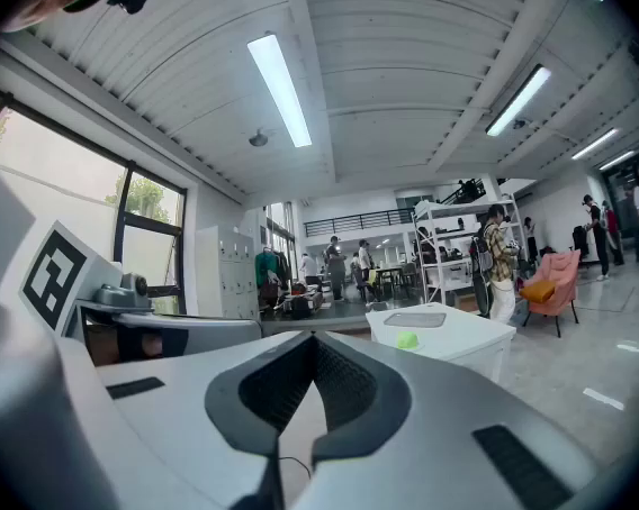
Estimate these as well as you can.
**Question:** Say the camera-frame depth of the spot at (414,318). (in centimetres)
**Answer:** 96

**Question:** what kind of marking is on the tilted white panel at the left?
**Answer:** It has a black and white blocky square marker, like a fiducial tag.

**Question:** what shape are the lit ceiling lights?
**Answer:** They're long, narrow rectangles.

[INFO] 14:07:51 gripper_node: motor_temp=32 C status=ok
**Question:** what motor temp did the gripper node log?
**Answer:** It logged a motor temp of 32 C.

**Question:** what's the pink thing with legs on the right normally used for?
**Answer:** It's a chair, so it's used for sitting on.

